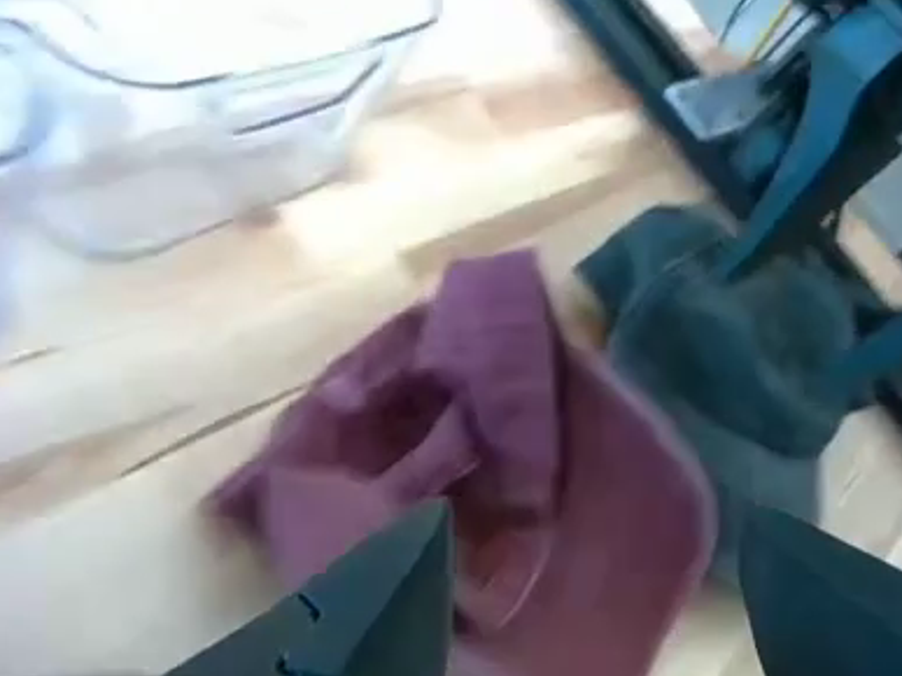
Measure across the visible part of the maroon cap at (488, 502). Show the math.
Physical size: about 19.1 cm
Edges: (348, 352), (647, 672)
Apparent size = sqrt((647 - 348)^2 + (672 - 352)^2) = 438 px
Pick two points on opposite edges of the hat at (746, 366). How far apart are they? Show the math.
Physical size: about 18.6 cm
Edges: (669, 208), (817, 509)
Apparent size = sqrt((817 - 669)^2 + (509 - 208)^2) = 335 px
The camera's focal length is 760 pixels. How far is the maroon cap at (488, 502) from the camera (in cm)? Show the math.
Distance = focal length * physical size / apparent size = 760 * 19.1 / 438 = 33.1 cm
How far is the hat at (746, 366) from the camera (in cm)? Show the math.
Distance = focal length * physical size / apparent size = 760 * 18.6 / 335 = 42.2 cm
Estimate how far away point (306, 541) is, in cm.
24.5
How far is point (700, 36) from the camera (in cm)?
65.6
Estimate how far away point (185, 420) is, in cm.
29.1
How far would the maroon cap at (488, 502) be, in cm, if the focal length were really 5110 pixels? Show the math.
Distance = focal length * physical size / apparent size = 5110 * 19.1 / 438 = 222.8 cm
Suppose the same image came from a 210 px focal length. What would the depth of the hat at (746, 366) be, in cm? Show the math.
Distance = focal length * physical size / apparent size = 210 * 18.6 / 335 = 11.7 cm
